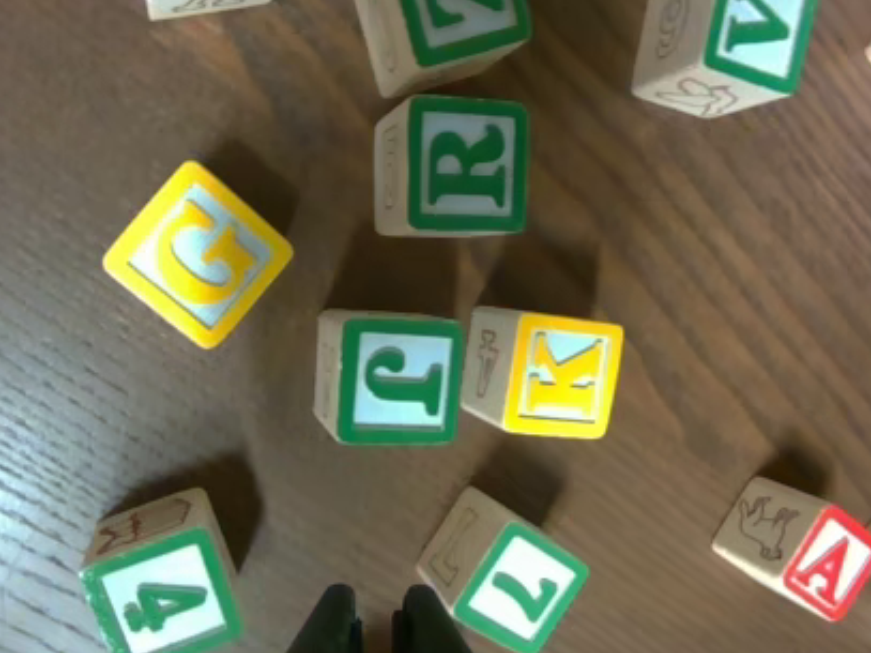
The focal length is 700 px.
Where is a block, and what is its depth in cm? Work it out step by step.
Position in the image: (200, 255)
Endpoints: (144, 210), (251, 302)
Size in pixels = sqrt((251 - 144)**2 + (302 - 210)**2) = 141 px
True size ~ 2.9 cm
Depth = focal length * true size / size in pixels = 700 * 2.9 / 141 = 14.4 cm
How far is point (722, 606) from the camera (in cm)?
23.9
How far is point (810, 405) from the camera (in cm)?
23.5
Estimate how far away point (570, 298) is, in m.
0.206
